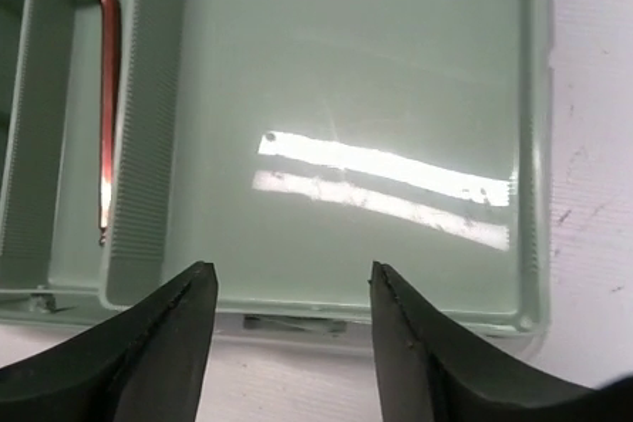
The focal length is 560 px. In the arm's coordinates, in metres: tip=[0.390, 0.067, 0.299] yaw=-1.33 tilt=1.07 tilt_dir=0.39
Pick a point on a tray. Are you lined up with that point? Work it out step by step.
Tray: at (344, 50)
Going straight down, the gripper lands at: (358, 288)
Offset right in the picture ≈ -0.006 m
Offset up in the picture ≈ 0.107 m
Picture right, in the arm's axes = (cos(yaw), sin(yaw)) = (cos(-1.33), sin(-1.33)) = (0.238, -0.971)
Picture up, in the arm's axes = (-sin(yaw), cos(yaw)) = (0.971, 0.238)
Move = offset right · picture right + offset up · picture up = -0.006 · (0.238, -0.971) + 0.107 · (0.971, 0.238) = (0.102, 0.031) m
New position = tip + move = (0.390, 0.067) + (0.102, 0.031) = (0.492, 0.098) m
Length of the move = √(0.102² + 0.031²) = 0.107 m
Lined up (within 0.02 m)? 0.107 ≥ 0.02, so no
